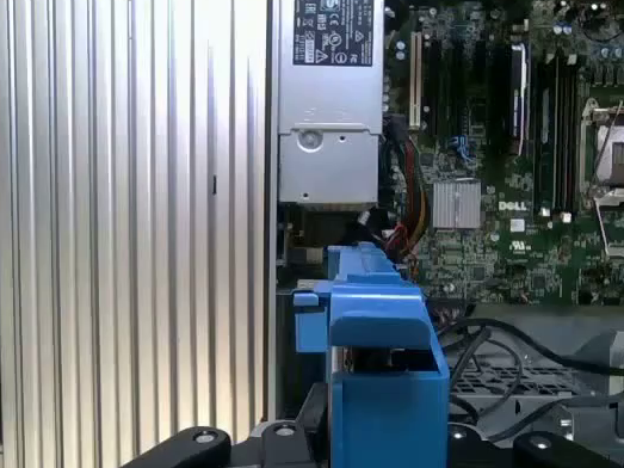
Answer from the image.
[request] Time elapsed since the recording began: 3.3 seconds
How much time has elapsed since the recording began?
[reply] 3.3 seconds
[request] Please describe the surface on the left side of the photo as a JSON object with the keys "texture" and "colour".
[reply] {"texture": "ridged", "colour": "silver"}
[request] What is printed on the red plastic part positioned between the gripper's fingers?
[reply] The plastic part is blue, not red, and no printing is visible on it.
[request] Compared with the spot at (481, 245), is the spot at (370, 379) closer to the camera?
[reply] Yes
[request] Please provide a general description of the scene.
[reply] The photo shows the opened interior of a desktop computer, with a green circuit board, a silver power supply and bundles of cables. A blue plastic part is at the lower centre, near the black gripper at the bottom edge. A ridged, silvery metallic surface fills the left side.
